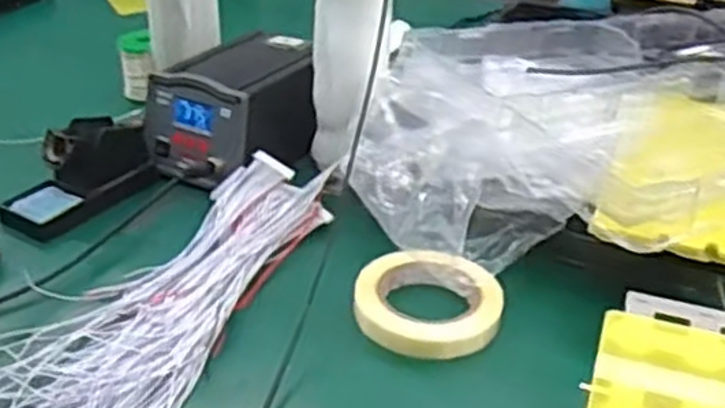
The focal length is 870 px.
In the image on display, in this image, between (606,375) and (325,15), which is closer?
(606,375)

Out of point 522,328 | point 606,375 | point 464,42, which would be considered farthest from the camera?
point 464,42

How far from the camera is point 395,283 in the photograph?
73.1 centimetres

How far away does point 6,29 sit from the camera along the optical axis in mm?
1369

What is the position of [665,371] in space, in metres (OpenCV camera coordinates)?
(0.157, 0.088, 0.464)

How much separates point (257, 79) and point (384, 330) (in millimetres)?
307

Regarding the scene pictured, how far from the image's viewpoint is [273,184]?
81.4cm

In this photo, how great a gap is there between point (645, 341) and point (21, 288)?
0.495 meters

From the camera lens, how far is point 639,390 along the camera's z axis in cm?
44.8

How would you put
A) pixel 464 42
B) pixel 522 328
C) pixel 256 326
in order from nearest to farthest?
1. pixel 256 326
2. pixel 522 328
3. pixel 464 42

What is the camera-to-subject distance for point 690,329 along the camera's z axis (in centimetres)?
49.5

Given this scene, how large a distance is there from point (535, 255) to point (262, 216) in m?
0.250

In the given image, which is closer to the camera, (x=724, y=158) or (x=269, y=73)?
(x=724, y=158)

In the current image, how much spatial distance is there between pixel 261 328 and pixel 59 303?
0.169 m

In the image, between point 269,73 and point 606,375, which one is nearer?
point 606,375

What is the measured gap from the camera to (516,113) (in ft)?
2.367

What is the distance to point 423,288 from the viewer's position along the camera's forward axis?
73.9 centimetres

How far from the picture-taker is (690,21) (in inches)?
39.04

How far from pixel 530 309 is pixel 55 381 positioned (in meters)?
0.410

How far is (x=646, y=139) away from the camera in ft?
2.572

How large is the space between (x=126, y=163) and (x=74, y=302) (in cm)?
21.0

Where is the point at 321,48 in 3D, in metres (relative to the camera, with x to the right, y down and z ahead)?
(-0.040, -0.149, 0.844)

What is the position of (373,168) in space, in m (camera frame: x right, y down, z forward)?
(0.008, -0.028, 0.714)
